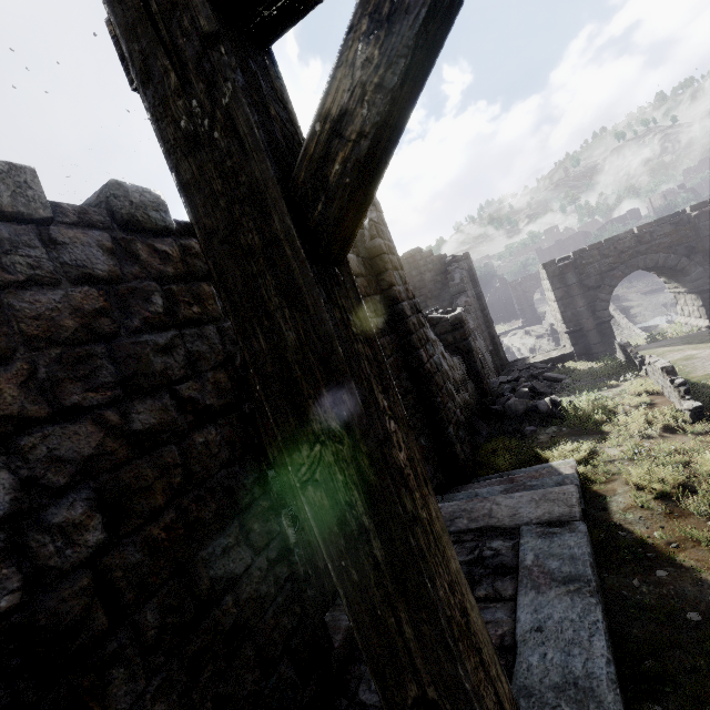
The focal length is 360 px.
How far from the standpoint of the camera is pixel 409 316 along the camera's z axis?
766 centimetres

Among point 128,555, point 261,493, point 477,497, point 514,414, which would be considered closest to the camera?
point 128,555

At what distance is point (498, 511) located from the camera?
5.07m

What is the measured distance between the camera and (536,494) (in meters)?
5.12

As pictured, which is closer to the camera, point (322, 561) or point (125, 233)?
point (125, 233)

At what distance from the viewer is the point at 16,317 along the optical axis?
2043 mm

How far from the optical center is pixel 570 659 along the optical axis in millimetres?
2873

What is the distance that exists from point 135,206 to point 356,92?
8.92 feet

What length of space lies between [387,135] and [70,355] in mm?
2388

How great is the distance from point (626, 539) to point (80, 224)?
681 centimetres

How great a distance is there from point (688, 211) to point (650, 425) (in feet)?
49.6

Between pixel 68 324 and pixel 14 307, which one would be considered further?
pixel 68 324

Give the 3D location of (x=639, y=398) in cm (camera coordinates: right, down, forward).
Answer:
(718, 111, 895)

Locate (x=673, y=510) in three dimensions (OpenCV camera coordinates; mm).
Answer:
(4489, 2194, 4996)

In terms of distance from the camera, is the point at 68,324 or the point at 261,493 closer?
the point at 68,324

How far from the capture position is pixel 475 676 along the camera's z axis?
94 centimetres

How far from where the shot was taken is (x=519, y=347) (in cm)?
4122

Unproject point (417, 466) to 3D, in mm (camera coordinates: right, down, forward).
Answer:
(187, 332, 1057)

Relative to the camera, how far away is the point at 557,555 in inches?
156

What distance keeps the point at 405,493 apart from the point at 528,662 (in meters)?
3.32

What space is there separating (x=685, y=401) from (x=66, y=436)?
10288mm

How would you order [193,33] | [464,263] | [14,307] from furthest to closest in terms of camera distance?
[464,263] → [14,307] → [193,33]

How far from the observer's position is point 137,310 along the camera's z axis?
269 centimetres
